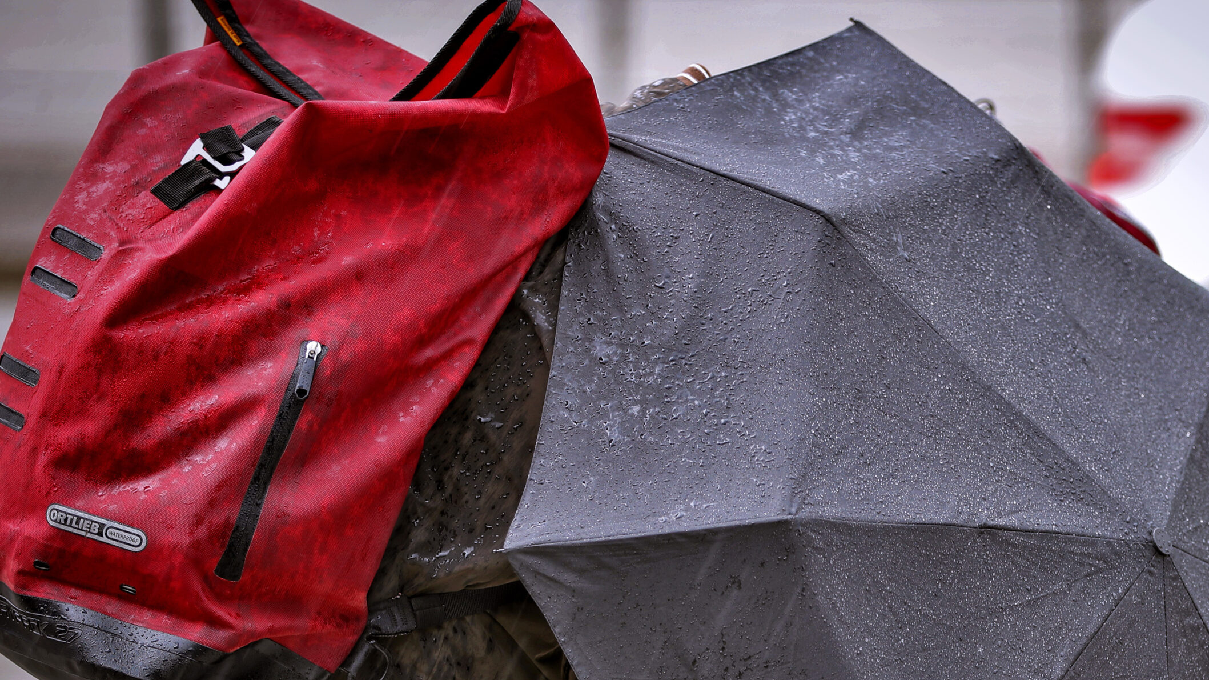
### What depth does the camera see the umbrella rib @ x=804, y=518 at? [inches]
About 47.0 inches.

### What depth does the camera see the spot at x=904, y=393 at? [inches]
About 50.6 inches.

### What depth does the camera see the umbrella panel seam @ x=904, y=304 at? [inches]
About 51.6 inches.

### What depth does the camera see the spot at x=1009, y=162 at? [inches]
About 57.1 inches.

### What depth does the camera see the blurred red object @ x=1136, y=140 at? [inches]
About 127.3 inches.

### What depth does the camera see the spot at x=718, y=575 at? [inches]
About 47.7 inches.

